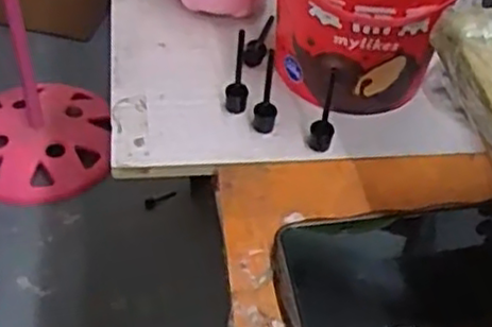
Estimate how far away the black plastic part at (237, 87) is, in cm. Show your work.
Edges: (239, 31), (238, 114)
Actual size ≈ 5.3 cm
Size in pixels = √((239 − 238)² + (114 − 31)²) = 83 px
Focal length ≈ 740 px
Depth = focal length × actual size / size in pixels = 740 × 5.3 / 83 = 47.3 cm
